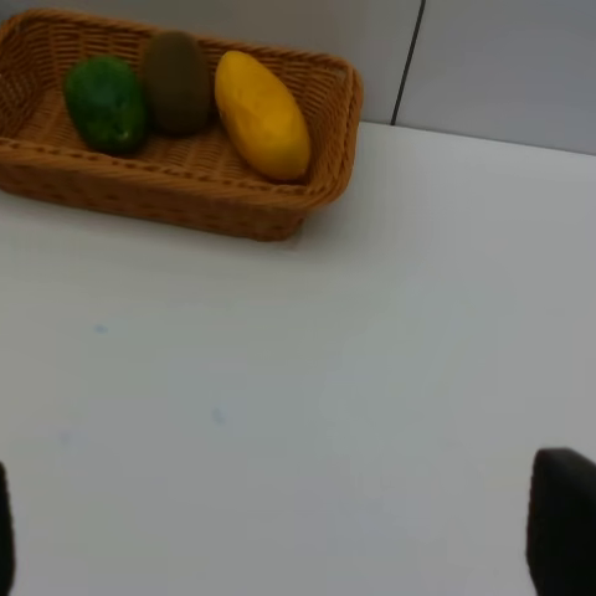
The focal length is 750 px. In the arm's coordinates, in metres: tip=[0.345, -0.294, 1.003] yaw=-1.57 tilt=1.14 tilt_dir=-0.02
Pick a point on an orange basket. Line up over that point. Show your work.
Orange basket: at (160, 206)
Spot straight below the gripper: below the image
Gap right in the image ≈ -0.040 m
Gap up in the image ≈ 0.360 m
Image right, in the arm's axes = (cos(yaw), sin(yaw)) = (cos(-1.57), sin(-1.57)) = (0.001, -1.000)
Image up, in the arm's axes = (-sin(yaw), cos(yaw)) = (1.000, 0.001)
Move = gap right × image right + gap up × image up = -0.040 × (0.001, -1.000) + 0.360 × (1.000, 0.001) = (0.360, 0.040) m
New position = tip + move = (0.345, -0.294) + (0.360, 0.040) = (0.705, -0.254) m
Distance to move = √(0.360² + 0.040²) = 0.362 m
Lined up before the move (within 0.02 m)? 0.362 ≥ 0.02, so no
